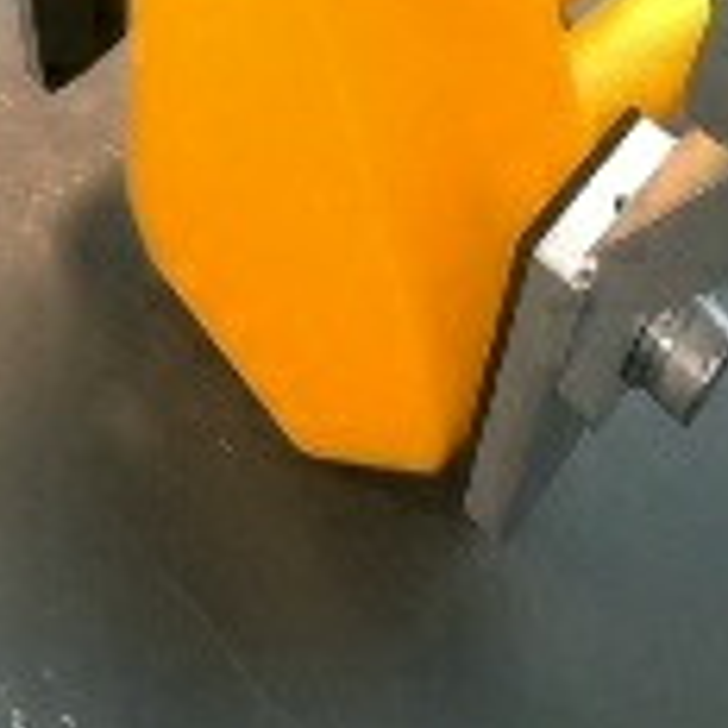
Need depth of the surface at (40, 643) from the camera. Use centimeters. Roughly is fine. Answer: Approximately 14 cm
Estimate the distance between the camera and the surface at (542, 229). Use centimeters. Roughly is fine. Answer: Approximately 12 cm
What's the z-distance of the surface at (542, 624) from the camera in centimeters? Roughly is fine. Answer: Approximately 15 cm
